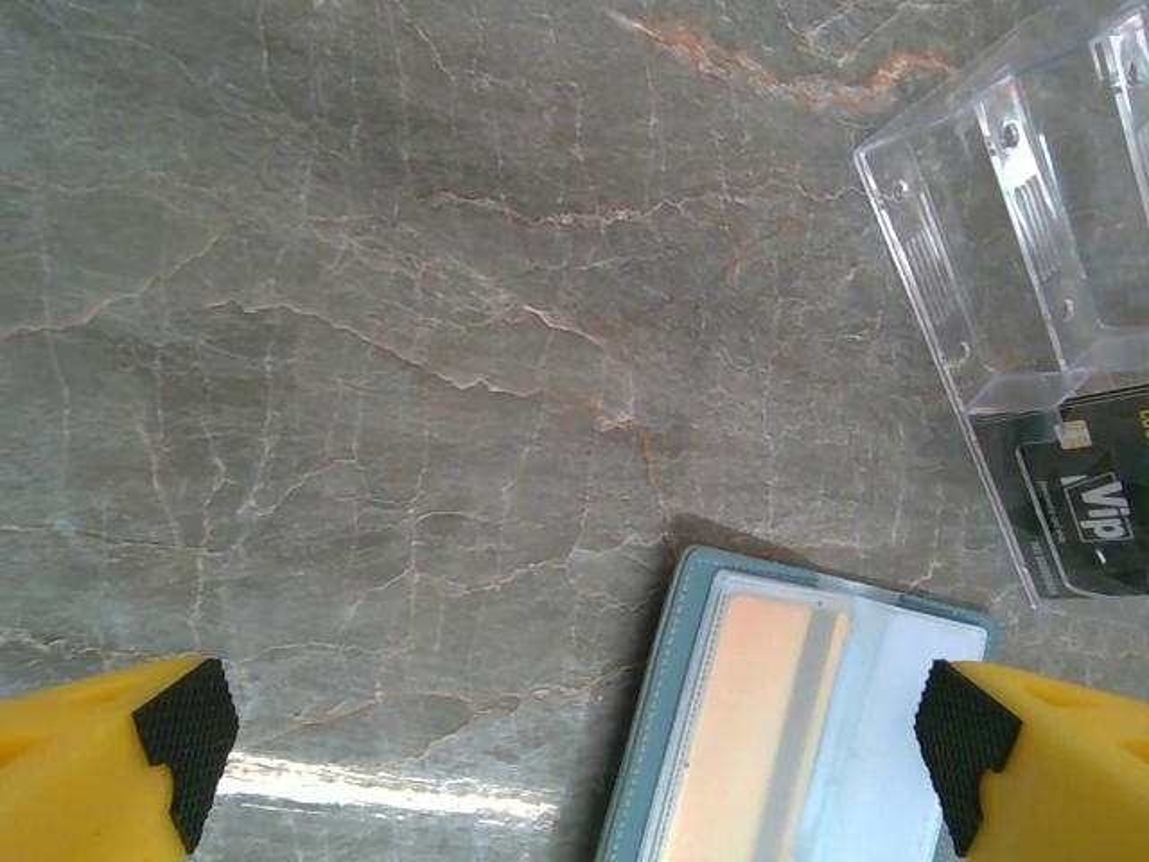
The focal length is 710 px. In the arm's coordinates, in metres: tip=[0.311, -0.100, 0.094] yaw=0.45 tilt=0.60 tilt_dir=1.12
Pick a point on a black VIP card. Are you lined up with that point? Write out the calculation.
Black VIP card: pixel (1070, 466)
Spot straight below the gripper: (409, 552)
Offset right in the image ≈ 0.222 m
Offset up in the image ≈ 0.007 m
Image right, in the arm's axes = (cos(yaw), sin(yaw)) = (cos(0.45), sin(0.45)) = (0.900, 0.435)
Image up, in the arm's axes = (-sin(yaw), cos(yaw)) = (-0.435, 0.900)
Move = offset right * image right + offset up * image up = 0.222 * (0.900, 0.435) + 0.007 * (-0.435, 0.900) = (0.197, 0.103) m
Target = tip + move = (0.311, -0.100) + (0.197, 0.103) = (0.508, 0.003) m
Distance to move = sqrt(0.197^2 + 0.103^2) = 0.222 m
Lined up (within 0.02 m)? 0.222 >= 0.02, so no
